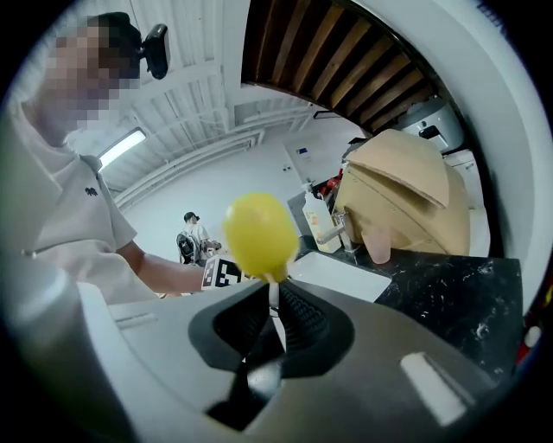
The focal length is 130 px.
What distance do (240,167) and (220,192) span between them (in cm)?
64.1

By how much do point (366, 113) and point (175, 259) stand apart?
4.010 m

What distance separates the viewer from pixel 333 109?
1.453m

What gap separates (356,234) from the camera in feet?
1.499

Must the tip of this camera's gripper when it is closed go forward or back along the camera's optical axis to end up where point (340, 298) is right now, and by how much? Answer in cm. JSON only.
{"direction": "back", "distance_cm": 3.8}

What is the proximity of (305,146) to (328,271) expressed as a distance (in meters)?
3.080

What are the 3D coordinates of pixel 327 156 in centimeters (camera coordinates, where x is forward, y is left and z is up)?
(293.7, -125.9, 150.0)

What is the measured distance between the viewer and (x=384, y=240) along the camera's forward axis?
291 mm

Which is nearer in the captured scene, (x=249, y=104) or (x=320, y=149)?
(x=249, y=104)

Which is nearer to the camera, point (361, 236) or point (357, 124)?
point (361, 236)

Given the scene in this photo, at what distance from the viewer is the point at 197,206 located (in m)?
2.225

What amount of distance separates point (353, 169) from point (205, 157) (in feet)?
8.705

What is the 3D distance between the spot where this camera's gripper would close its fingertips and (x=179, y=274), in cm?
29.3

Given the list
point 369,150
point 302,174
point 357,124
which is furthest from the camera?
point 302,174

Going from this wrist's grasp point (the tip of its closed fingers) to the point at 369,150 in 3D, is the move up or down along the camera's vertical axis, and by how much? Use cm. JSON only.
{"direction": "up", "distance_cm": 23.6}

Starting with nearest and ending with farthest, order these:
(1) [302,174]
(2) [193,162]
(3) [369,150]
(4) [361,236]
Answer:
(3) [369,150] → (4) [361,236] → (2) [193,162] → (1) [302,174]

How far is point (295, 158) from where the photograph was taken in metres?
2.770

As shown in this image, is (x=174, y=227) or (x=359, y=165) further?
(x=174, y=227)

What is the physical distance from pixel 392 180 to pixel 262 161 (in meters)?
2.635

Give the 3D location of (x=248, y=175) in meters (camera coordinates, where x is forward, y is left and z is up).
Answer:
(2.498, 0.564, 0.830)

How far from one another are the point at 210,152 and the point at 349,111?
2375 millimetres

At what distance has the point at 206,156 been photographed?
2.090 meters

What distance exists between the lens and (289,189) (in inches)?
105.04

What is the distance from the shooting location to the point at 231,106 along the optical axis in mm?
1455

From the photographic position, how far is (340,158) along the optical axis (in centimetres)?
299.0

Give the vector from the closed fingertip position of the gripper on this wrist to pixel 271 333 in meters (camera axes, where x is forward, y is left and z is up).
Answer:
(0.150, 0.005, -0.231)

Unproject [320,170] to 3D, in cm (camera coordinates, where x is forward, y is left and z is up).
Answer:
(287.8, -103.2, 107.8)
